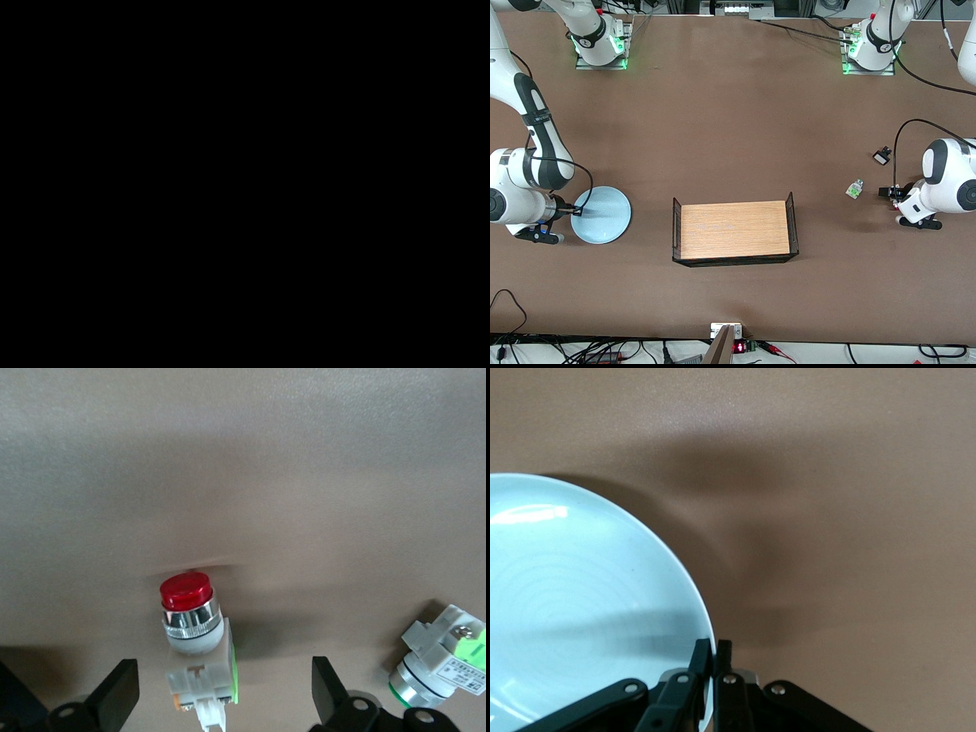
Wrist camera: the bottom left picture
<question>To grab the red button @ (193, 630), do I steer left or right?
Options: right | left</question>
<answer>left</answer>
